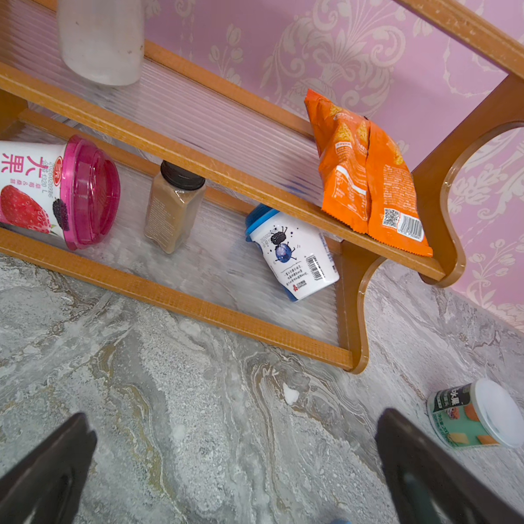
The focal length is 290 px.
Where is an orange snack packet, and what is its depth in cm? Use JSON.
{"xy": [339, 128], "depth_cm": 25.8}
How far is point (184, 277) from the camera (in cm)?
34.5
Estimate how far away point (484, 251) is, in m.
0.524
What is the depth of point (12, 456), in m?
0.212
